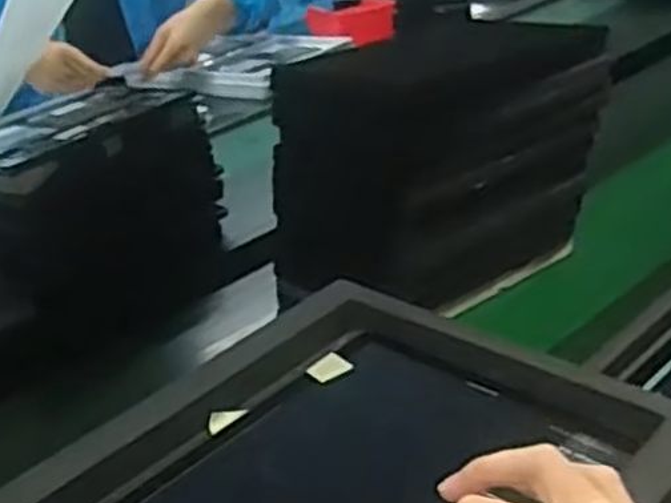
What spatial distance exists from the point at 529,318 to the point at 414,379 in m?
0.477

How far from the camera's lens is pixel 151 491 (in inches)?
16.67

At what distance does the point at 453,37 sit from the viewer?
0.747 metres

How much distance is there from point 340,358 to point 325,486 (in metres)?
0.097

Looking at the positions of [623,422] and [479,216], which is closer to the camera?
[623,422]

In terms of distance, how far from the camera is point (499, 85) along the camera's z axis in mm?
748

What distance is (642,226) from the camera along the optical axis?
1043 millimetres

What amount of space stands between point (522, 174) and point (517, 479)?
474 millimetres

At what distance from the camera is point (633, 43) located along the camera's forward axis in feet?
5.164

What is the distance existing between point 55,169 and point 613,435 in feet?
1.841

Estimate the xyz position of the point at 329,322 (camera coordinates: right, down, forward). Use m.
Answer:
(-0.005, 0.043, 0.544)

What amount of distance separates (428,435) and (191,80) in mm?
1080

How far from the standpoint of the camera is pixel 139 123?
89.7 centimetres

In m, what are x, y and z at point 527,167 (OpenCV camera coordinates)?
(0.153, -0.067, 0.790)

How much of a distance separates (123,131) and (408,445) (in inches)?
20.83

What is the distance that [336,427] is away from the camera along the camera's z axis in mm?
477

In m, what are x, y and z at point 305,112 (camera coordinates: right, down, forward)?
(-0.028, -0.117, 0.787)

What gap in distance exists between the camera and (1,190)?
80.6 cm

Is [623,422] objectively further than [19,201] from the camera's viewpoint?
No

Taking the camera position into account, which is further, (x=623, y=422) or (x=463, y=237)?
(x=463, y=237)

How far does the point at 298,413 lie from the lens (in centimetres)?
48.6
